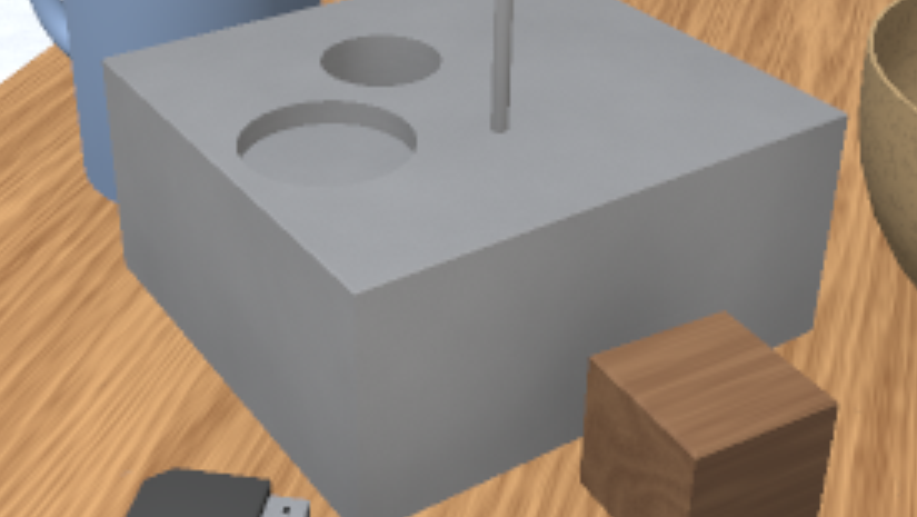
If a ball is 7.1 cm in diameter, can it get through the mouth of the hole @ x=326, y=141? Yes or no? no
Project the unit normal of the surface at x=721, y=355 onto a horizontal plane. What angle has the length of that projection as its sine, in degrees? around 0°
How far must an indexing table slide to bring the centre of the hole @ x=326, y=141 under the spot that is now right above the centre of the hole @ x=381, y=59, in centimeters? around 4.5 cm
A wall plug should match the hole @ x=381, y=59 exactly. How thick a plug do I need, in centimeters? around 3.1 cm
